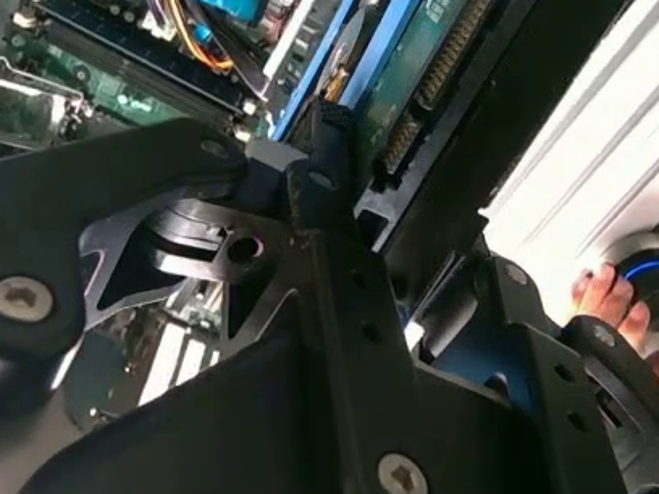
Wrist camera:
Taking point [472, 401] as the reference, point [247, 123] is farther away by 33 centimetres.
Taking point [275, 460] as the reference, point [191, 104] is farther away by 35 centimetres.
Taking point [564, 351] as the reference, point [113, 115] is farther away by 33 centimetres.
